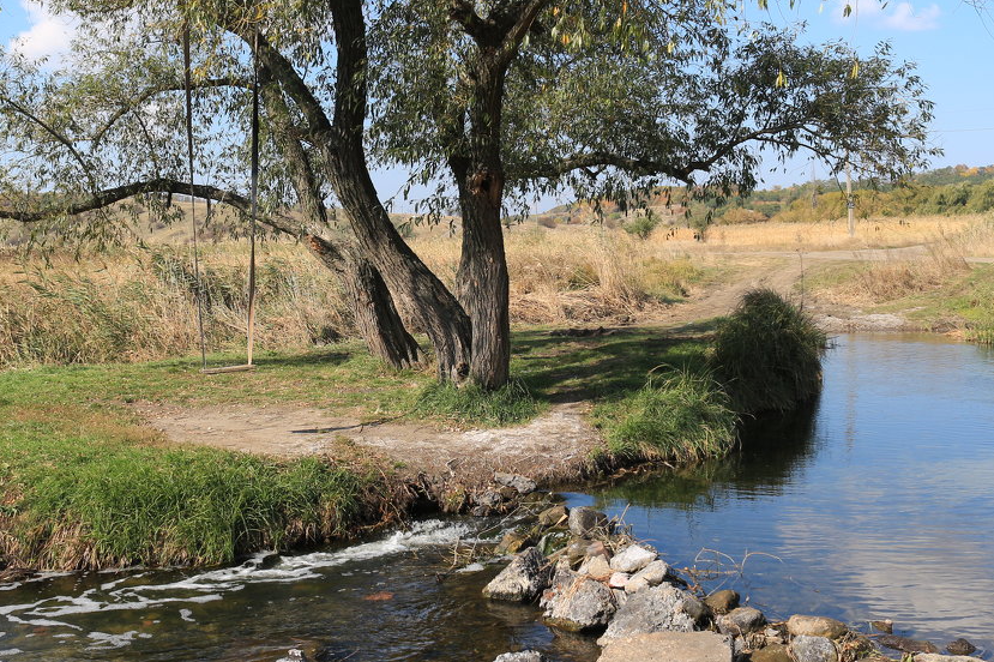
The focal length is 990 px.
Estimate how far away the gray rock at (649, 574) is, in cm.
703.5
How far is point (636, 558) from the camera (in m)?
7.367
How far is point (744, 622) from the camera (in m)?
6.352
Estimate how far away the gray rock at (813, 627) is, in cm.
612.1
